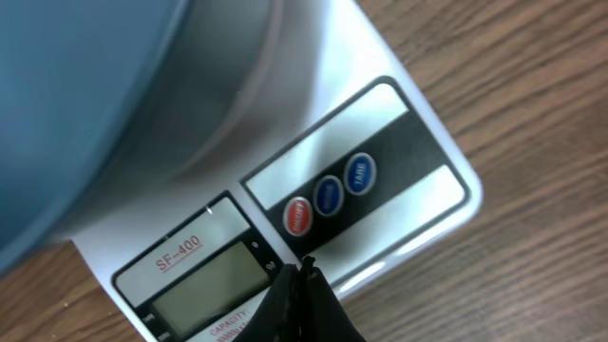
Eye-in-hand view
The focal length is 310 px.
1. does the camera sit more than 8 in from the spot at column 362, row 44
Nope
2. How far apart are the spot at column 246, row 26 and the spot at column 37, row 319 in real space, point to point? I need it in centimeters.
Approximately 18.9 cm
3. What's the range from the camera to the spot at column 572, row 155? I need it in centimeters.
Approximately 11.8 cm
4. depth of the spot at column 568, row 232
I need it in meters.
Approximately 0.120 m
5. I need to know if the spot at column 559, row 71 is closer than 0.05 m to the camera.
Nope
